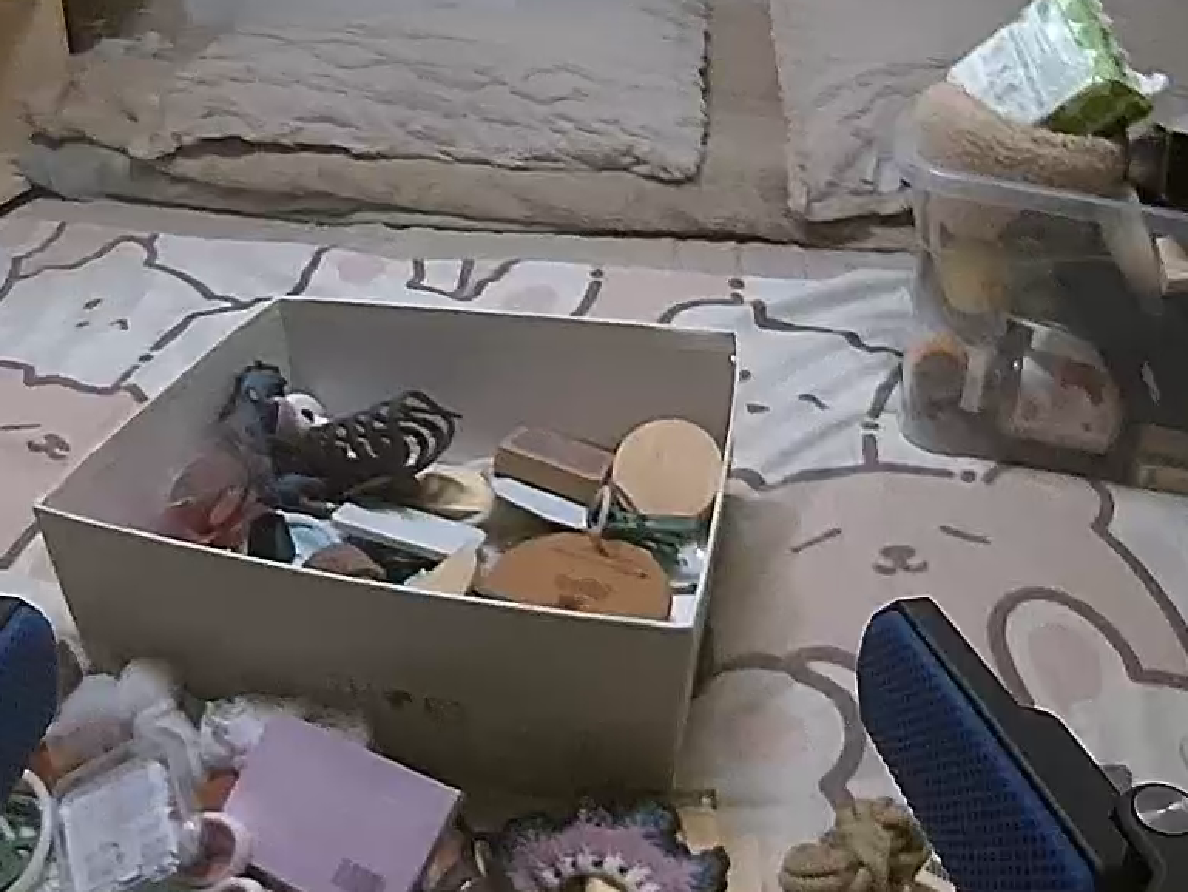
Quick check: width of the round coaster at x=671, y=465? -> Looks like 6.6 cm.
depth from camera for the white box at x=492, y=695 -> That's 36.9 cm.
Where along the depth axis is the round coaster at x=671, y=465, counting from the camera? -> Its depth is about 55.8 cm.
